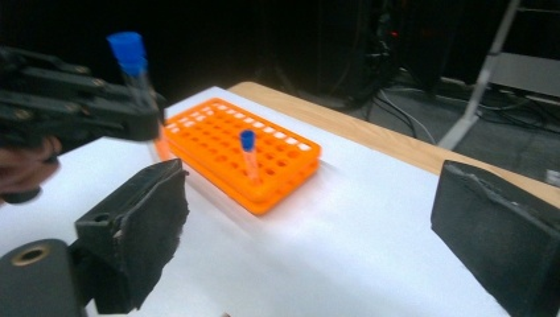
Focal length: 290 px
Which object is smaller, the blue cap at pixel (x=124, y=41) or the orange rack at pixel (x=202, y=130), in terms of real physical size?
The blue cap
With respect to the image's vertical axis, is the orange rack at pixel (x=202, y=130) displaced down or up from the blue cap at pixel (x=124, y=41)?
Down
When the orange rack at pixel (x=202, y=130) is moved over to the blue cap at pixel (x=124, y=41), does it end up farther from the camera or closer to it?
Closer
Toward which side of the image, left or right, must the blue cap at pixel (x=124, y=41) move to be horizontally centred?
Right
